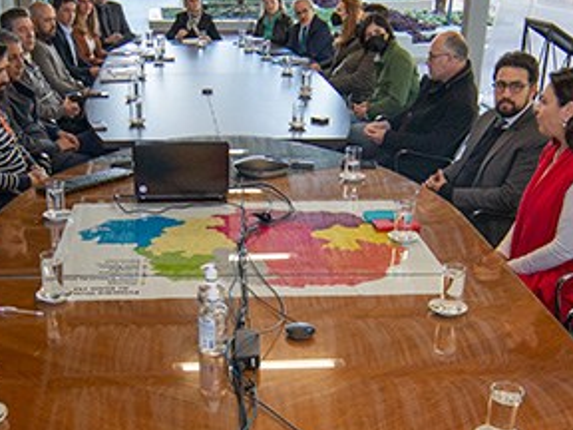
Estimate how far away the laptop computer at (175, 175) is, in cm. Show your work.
Opposite edges: (131, 171), (230, 171)
Actual span: about 36.8 cm
Span in pixels = 230 - 131 = 99 px
Focal length: about 830 px
Distance = focal length * actual span / span in pixels = 830 * 36.8 / 99 = 308.5 cm
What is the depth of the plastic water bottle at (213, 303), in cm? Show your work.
Opposite edges: (213, 262), (213, 356)
Actual span: about 22.3 cm
Span in pixels = 356 - 262 = 94 px
Distance = focal length * actual span / span in pixels = 830 * 22.3 / 94 = 196.9 cm
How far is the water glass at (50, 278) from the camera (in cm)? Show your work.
Opposite edges: (51, 252), (51, 304)
Actual span: about 14.5 cm
Span in pixels = 304 - 252 = 52 px
Distance = focal length * actual span / span in pixels = 830 * 14.5 / 52 = 231.4 cm
